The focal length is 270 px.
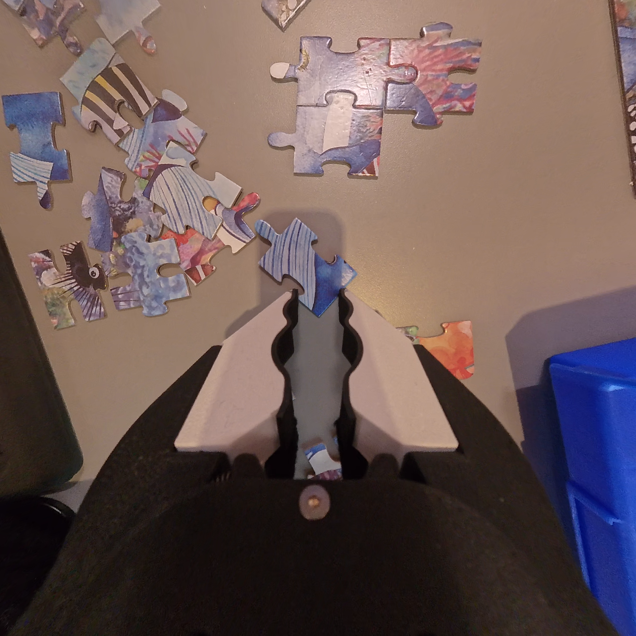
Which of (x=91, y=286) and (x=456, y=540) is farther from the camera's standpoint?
(x=91, y=286)

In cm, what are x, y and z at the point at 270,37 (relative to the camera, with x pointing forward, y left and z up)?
(14.3, 2.6, 15.0)

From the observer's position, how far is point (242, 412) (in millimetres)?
70

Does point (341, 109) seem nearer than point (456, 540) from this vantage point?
No

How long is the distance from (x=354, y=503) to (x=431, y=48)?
0.20 metres

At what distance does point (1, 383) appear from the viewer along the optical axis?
0.500 feet

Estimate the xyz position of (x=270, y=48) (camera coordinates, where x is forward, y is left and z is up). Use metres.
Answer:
(0.143, 0.026, 0.145)

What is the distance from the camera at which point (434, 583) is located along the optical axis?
0.133 feet

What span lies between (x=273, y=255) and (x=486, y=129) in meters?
0.13

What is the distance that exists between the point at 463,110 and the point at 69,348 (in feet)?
0.87

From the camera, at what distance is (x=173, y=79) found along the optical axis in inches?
5.78

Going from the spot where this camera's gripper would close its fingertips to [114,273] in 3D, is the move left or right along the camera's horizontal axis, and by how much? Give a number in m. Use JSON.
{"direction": "left", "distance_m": 0.122}

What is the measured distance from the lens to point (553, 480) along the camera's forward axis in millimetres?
160

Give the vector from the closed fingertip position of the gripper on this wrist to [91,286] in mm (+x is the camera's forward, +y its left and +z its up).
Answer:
(9, 137, 4)

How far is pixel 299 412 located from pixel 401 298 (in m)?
0.09

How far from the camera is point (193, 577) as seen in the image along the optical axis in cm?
4.1

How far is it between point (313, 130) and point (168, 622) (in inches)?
7.18

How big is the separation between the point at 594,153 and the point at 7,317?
339 millimetres

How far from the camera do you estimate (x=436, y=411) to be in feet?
0.23

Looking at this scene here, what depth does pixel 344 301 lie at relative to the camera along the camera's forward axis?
4.81 inches

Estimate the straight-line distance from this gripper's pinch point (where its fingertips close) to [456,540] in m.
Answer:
0.12

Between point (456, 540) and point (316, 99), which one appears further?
point (316, 99)

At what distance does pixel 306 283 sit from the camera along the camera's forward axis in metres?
0.15

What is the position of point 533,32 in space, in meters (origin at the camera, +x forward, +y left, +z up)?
(0.137, -0.111, 0.146)

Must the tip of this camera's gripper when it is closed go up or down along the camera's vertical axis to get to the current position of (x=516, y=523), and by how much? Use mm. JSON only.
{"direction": "down", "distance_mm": 54}
